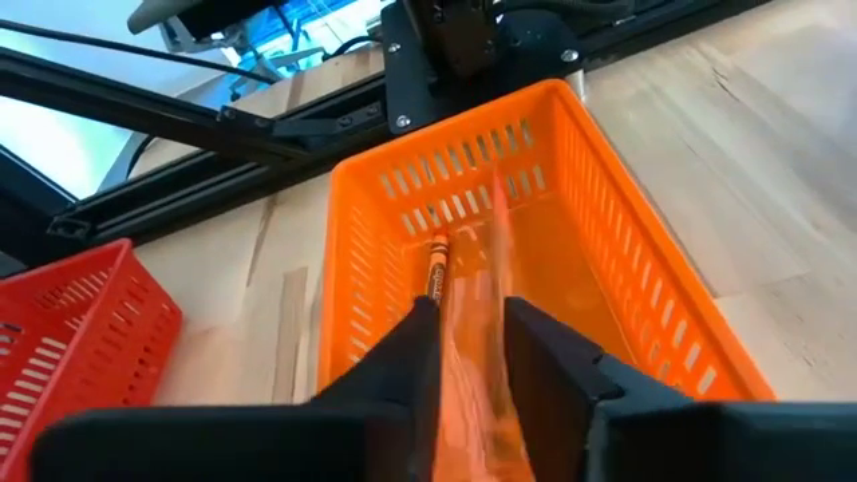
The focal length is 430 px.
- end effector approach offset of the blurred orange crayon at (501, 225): 11.0 centimeters.
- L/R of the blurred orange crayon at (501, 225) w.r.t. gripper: Right.
